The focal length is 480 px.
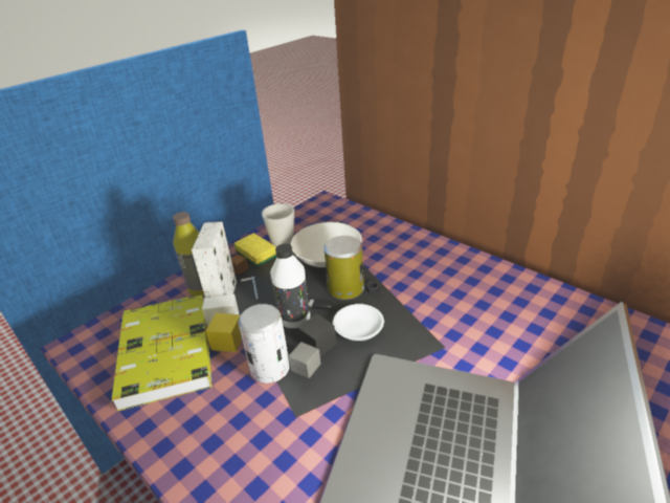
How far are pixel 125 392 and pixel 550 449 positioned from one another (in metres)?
0.63

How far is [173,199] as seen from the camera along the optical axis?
1.29 m

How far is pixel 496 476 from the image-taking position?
24.84 inches

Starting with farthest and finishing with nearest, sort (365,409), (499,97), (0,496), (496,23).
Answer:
(0,496), (499,97), (496,23), (365,409)

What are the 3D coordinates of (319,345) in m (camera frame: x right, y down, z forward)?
(-0.026, 0.160, 0.823)

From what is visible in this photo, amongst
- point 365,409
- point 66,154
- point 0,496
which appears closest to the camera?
point 365,409

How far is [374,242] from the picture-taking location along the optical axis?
3.667 feet

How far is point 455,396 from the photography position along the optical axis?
73.6 centimetres

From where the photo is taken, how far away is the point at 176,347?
33.27 inches

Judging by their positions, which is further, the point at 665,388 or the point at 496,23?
the point at 496,23

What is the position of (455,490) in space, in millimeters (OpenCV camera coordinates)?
(155, 307, 618)

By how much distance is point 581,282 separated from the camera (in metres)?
1.04

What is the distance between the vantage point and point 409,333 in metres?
0.87

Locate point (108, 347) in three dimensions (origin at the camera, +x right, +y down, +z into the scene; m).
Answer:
(-0.422, 0.178, 0.895)

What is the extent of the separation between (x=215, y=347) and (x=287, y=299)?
0.514ft

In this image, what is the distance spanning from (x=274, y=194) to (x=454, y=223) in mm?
1785

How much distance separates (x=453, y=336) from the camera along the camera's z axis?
857 mm

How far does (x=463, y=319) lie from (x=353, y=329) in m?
0.20

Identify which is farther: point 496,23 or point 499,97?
point 499,97

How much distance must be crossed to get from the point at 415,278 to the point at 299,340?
0.953ft

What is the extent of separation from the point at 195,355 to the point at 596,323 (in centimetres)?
62.2

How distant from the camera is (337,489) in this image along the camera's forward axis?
63.0cm
